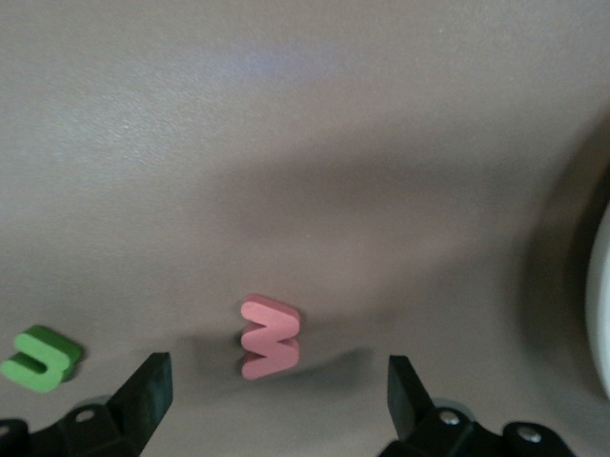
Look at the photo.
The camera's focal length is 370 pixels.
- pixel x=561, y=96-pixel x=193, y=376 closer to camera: pixel x=561, y=96
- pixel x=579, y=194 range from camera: 14.8 cm
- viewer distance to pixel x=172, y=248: 15.2 cm
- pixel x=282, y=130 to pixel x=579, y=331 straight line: 15.4 cm
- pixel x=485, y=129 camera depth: 14.3 cm
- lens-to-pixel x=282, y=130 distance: 14.3 cm
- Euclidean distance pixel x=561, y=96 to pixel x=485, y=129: 3.1 cm
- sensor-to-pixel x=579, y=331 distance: 16.0 cm
